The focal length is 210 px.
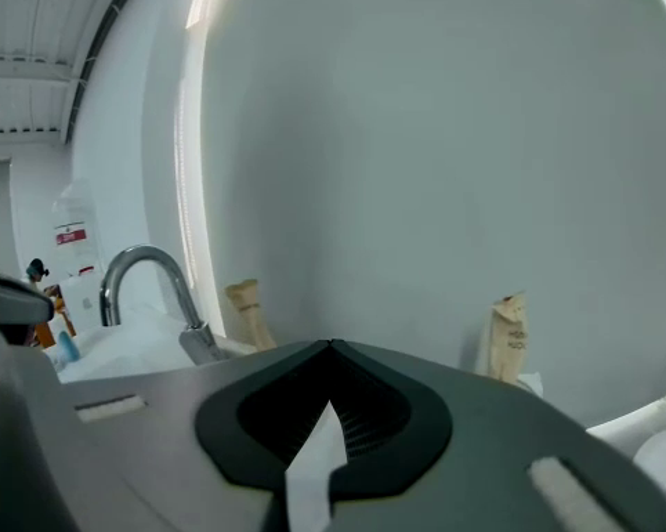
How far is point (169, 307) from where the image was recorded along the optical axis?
478mm

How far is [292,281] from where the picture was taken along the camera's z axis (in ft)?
1.514

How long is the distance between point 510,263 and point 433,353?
0.722 feet

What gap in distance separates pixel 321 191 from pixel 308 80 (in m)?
0.233

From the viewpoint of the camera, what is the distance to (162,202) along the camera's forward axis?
44.2 cm

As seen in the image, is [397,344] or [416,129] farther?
[397,344]

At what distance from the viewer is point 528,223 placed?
256 mm

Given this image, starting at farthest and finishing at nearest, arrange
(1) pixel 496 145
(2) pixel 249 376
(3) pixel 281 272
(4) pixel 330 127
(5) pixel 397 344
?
(3) pixel 281 272
(5) pixel 397 344
(4) pixel 330 127
(1) pixel 496 145
(2) pixel 249 376

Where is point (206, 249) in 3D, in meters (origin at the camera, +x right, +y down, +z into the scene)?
(-0.370, -0.042, 0.556)

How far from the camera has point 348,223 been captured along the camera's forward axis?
1.227 feet

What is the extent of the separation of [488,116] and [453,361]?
443 millimetres

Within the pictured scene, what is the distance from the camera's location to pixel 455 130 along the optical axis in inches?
10.26

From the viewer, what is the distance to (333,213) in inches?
14.96

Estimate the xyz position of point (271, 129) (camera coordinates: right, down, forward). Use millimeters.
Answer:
(-133, -290, 379)

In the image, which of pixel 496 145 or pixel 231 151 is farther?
pixel 231 151

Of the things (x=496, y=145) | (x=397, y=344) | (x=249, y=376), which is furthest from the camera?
(x=397, y=344)

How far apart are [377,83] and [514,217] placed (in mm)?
324

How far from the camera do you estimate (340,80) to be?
299 millimetres

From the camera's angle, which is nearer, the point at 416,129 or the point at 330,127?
the point at 416,129

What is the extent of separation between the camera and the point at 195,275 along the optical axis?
0.550 m

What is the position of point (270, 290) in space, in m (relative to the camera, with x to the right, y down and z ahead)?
(-0.152, 0.062, 0.496)

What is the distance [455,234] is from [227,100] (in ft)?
1.994

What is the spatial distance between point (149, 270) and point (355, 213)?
55.9 centimetres
